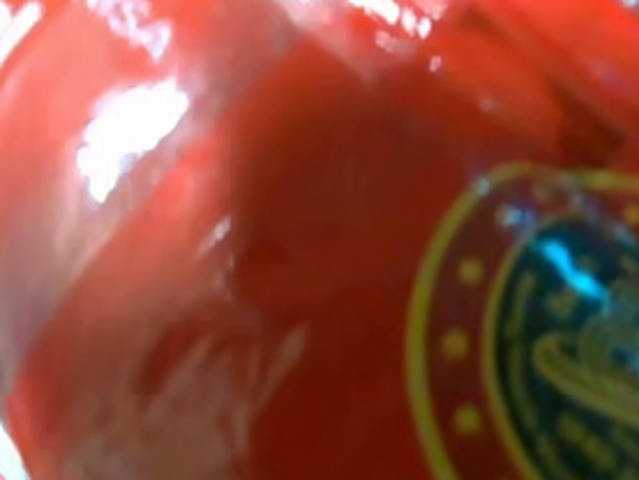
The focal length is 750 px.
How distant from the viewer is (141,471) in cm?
6.2

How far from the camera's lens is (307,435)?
0.203ft

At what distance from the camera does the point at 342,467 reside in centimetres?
6.2

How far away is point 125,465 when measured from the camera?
0.206ft
